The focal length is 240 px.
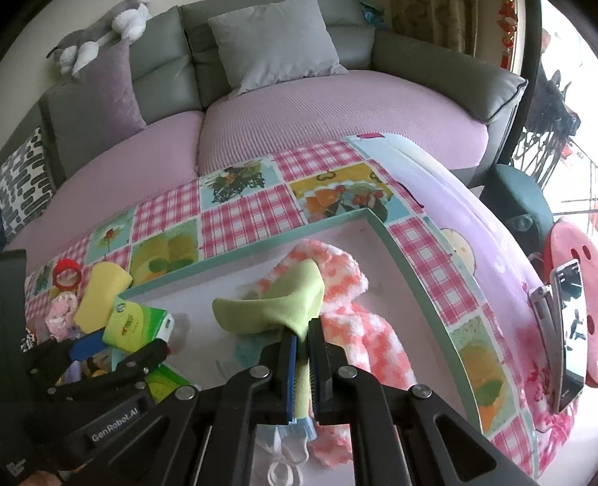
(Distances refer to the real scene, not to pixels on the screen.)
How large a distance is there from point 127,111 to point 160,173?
42.2 cm

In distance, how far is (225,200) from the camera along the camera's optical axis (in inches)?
12.54

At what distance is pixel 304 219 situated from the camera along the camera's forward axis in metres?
0.28

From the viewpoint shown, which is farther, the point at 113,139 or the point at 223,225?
the point at 113,139

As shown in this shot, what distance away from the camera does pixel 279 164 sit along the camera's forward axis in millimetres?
349

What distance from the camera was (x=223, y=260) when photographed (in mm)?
224

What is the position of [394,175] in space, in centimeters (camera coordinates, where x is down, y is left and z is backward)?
(-9.3, -12.8, -30.1)

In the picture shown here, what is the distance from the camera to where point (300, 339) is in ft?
0.35

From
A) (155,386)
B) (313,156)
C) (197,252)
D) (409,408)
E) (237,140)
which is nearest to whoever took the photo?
(409,408)

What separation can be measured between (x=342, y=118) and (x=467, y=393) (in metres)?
0.50

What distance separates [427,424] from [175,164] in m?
0.56

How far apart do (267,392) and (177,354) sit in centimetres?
17.2

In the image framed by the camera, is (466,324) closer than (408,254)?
Yes

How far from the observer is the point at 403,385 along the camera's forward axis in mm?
137

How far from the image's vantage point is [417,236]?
234 millimetres

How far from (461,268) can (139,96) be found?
1.04m

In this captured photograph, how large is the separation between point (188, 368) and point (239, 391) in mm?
161

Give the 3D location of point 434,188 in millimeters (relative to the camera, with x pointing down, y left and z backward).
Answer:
(-76, -180, -280)

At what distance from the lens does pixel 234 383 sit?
0.217 feet

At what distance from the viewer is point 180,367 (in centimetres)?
18.2

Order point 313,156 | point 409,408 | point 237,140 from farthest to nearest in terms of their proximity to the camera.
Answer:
point 237,140 → point 313,156 → point 409,408

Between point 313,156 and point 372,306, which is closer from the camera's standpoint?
point 372,306

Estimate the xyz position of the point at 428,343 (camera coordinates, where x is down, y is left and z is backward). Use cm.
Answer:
(7.9, -10.6, -16.2)
